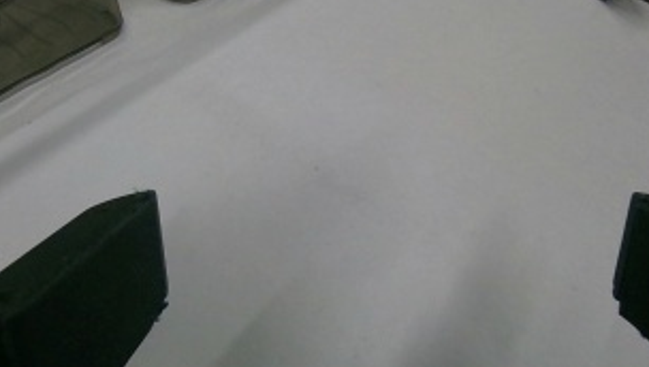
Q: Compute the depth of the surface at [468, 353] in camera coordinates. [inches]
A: Measured from the camera, the surface at [468, 353] is 4.9 inches away.
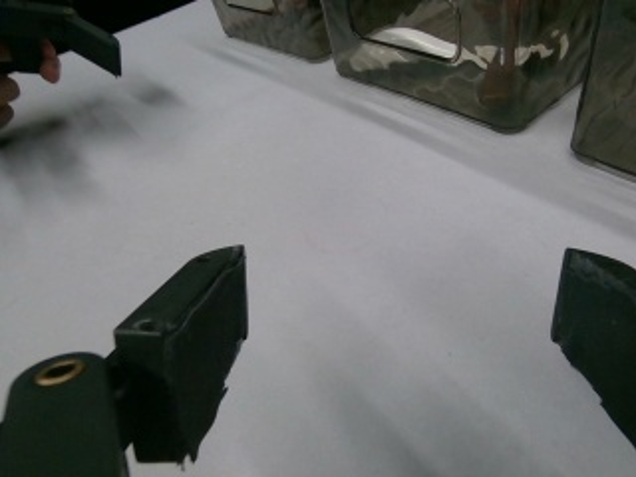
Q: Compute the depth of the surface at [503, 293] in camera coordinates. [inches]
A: Measured from the camera, the surface at [503, 293] is 5.9 inches away.
